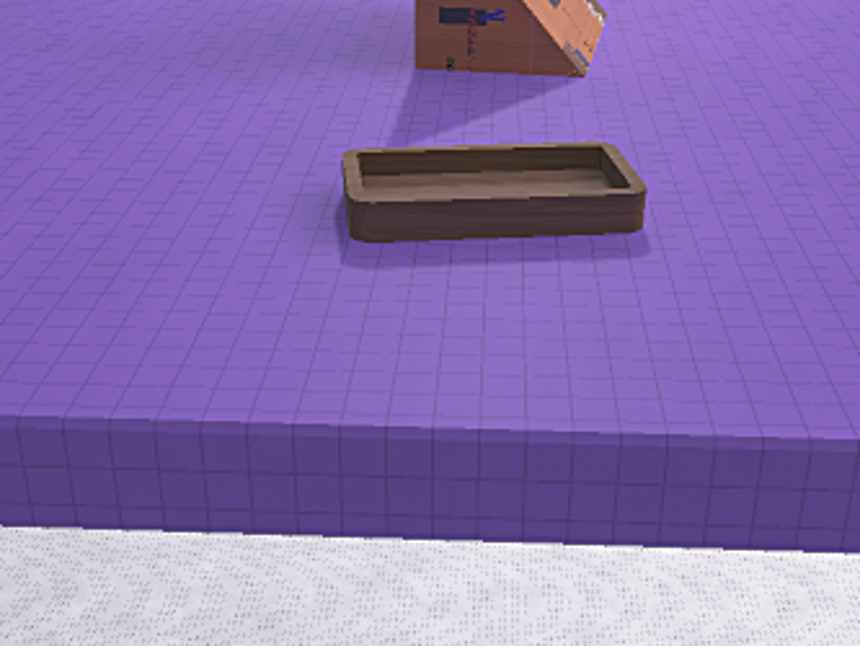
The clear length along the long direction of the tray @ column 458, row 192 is 8.1 centimetres.
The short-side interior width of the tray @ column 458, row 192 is 4.3 centimetres.
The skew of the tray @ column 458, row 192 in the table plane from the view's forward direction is 84 degrees.
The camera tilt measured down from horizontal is 25 degrees.
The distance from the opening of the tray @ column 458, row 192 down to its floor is 0.8 centimetres.
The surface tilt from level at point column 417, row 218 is 90 degrees.
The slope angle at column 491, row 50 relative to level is 90 degrees.
